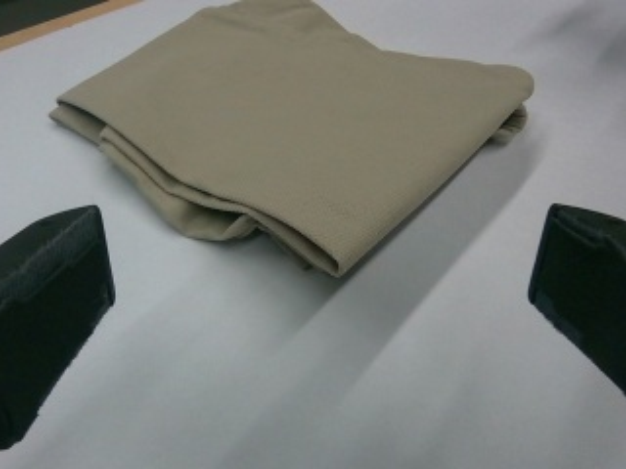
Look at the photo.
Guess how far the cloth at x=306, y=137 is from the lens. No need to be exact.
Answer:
Roughly 188 mm from the viewpoint.
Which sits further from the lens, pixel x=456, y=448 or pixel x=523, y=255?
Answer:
I'd go with pixel x=523, y=255.
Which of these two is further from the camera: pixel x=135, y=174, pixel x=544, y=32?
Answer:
Pixel x=544, y=32 lies farther out.
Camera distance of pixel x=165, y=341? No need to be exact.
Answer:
It's about 144 mm away.
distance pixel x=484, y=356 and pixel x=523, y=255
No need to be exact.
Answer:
Around 51 mm.
